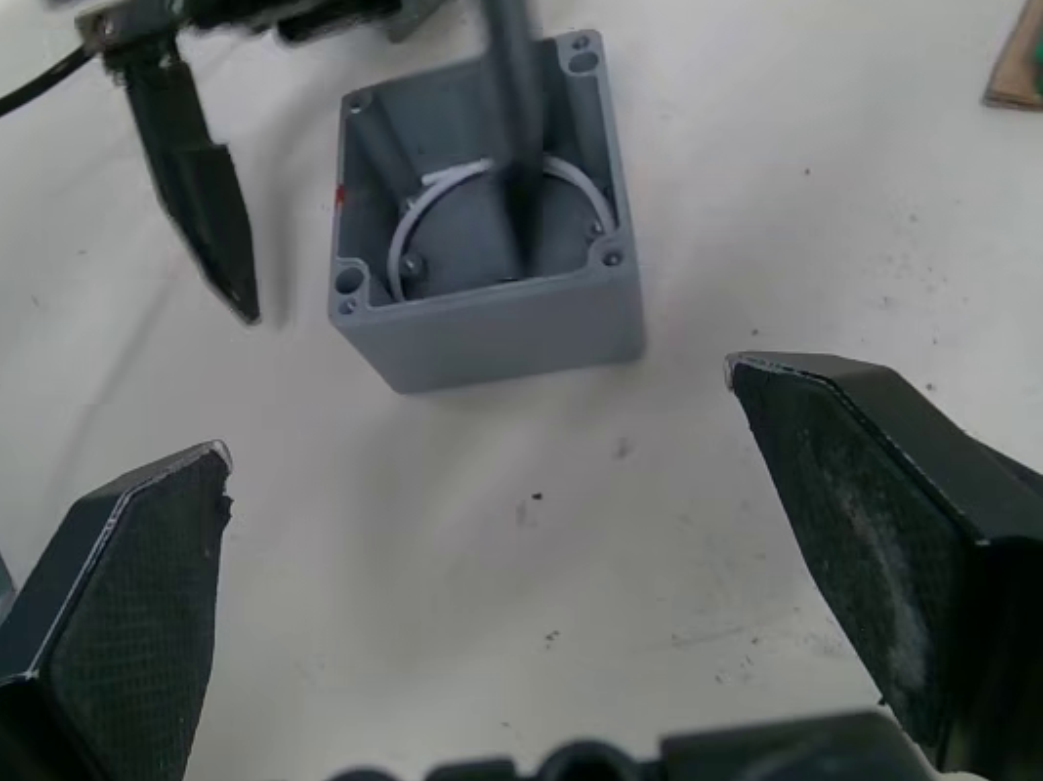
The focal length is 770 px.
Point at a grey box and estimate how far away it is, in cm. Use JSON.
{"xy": [471, 325], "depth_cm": 17.5}
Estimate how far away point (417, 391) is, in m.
0.206
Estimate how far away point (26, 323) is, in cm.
25.5
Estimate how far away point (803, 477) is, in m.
0.088
